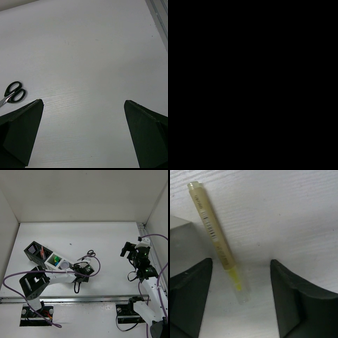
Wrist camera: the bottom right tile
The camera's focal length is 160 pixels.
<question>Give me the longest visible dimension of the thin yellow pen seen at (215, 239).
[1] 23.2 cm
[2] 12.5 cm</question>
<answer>2</answer>
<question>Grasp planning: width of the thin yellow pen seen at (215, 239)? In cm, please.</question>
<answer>1.2 cm</answer>
